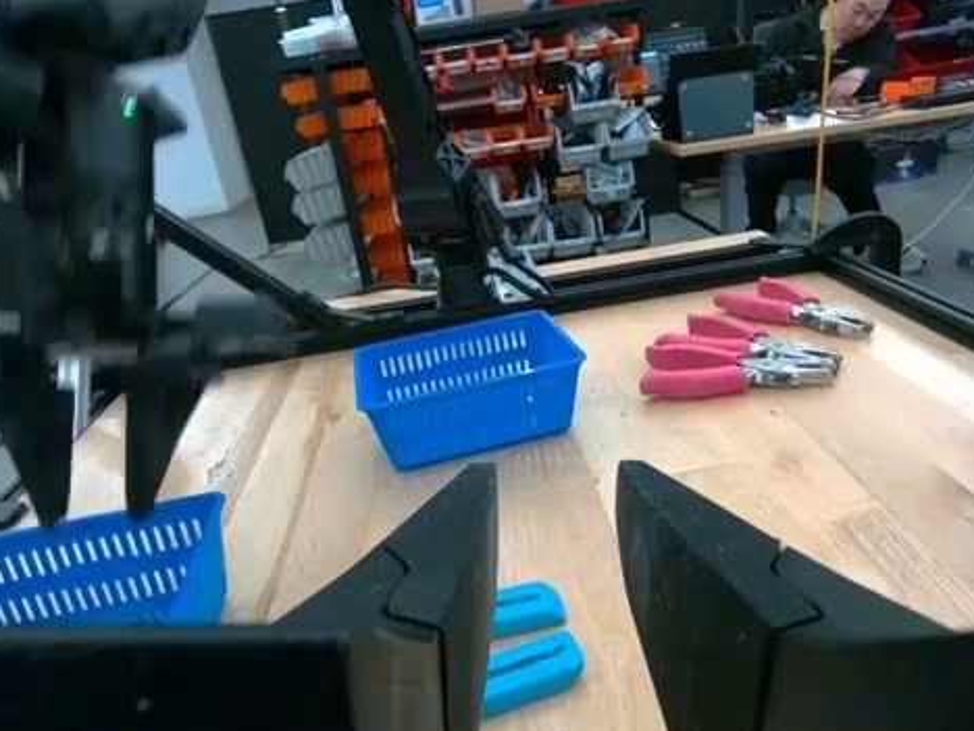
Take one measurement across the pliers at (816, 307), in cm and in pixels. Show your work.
True span ≈ 11.5 cm
Opposite edges: (728, 293), (865, 316)
Span in pixels = √((865 - 728)² + (316 - 293)²) = 139 px
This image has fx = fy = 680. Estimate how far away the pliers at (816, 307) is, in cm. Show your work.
Distance = focal length · true span / span in pixels = 680 · 11.5 / 139 = 56.3 cm
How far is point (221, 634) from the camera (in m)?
0.036
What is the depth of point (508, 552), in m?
0.364
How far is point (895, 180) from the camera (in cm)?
364.8
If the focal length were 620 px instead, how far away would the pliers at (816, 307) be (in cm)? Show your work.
Distance = focal length · true span / span in pixels = 620 · 11.5 / 139 = 51.3 cm
